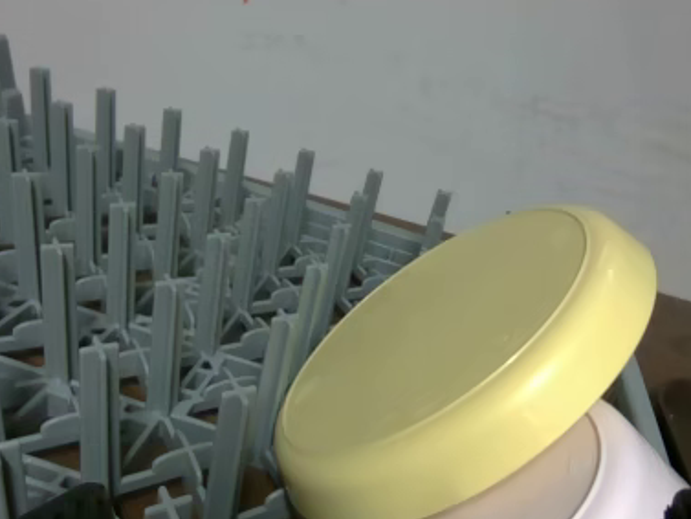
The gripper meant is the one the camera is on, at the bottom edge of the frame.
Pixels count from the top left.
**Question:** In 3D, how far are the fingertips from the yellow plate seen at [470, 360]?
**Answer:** 113 millimetres

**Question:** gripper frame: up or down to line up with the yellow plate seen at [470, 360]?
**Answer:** down

